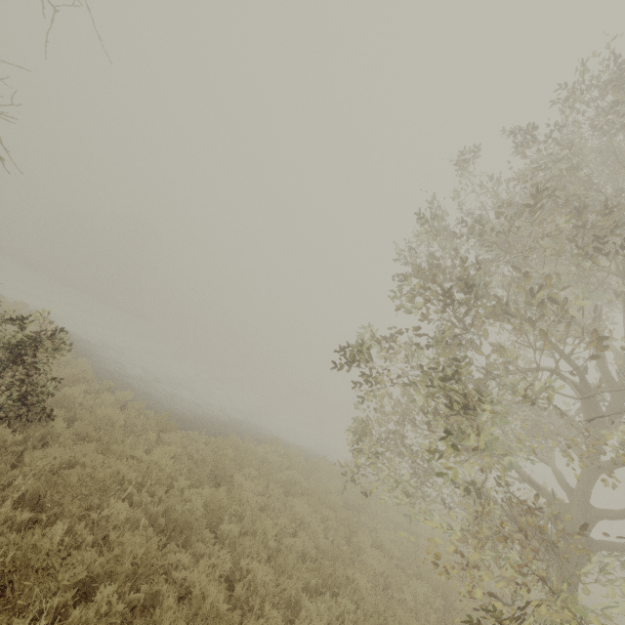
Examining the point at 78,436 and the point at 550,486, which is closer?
the point at 78,436

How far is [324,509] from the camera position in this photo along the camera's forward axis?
30.9 feet

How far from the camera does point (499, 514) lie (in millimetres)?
6234

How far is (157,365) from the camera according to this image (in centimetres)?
2145

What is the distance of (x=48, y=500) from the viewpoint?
189 inches

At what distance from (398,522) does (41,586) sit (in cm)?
1139

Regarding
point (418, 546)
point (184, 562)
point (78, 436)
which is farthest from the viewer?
point (418, 546)

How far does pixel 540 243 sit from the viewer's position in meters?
5.68

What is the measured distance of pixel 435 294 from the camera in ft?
17.4

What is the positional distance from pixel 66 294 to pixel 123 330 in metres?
13.0

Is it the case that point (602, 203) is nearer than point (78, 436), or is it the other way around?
point (602, 203)

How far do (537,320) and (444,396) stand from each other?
2003mm

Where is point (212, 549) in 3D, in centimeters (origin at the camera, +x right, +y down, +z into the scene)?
(-183, 432, 571)

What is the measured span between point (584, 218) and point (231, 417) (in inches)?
646

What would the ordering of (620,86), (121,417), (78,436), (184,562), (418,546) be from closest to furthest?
(184,562)
(620,86)
(78,436)
(121,417)
(418,546)

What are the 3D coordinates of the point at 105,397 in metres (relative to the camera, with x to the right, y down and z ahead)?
(-6.36, 2.63, 9.62)

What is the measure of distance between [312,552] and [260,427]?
11.4 m

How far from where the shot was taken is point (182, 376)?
22031mm

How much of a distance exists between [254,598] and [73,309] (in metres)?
32.5

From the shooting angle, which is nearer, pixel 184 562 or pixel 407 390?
pixel 184 562

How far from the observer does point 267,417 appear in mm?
22234

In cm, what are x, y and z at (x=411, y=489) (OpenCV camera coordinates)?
(237, 423, 746)
